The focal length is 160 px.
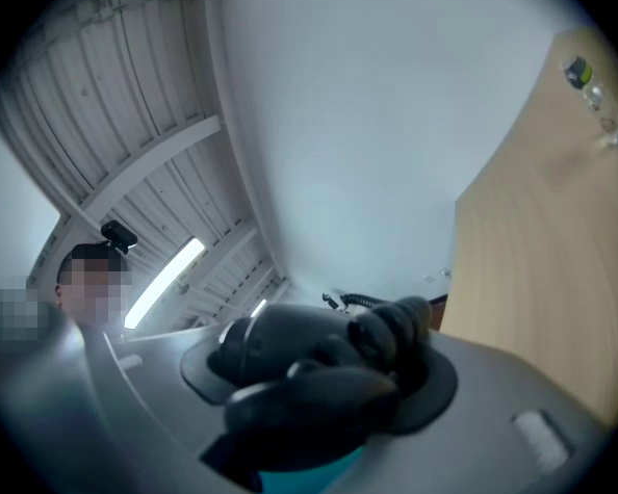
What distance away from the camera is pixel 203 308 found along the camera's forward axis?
2576mm

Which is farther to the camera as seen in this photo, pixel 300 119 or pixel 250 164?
pixel 250 164

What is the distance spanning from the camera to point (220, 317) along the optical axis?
303.2 cm

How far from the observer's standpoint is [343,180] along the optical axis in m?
1.023

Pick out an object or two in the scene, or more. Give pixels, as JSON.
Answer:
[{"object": "telephone", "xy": [311, 361]}]

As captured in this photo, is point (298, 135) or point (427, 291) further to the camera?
point (427, 291)

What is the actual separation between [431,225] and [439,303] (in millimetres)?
994

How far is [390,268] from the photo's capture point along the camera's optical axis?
1411 mm

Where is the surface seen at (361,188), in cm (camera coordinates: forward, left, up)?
(98.3, -34.8, 38.9)

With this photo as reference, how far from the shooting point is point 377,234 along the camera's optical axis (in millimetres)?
1206

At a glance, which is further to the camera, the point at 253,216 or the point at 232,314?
the point at 232,314

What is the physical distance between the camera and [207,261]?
2046 millimetres

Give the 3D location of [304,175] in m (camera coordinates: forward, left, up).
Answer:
(1.197, 0.039, 0.574)

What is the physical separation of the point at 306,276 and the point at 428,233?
8.393ft

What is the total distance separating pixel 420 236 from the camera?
0.947 meters

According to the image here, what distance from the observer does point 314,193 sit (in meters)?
1.300

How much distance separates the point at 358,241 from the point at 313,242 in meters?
0.663

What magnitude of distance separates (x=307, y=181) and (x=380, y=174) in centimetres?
60.2
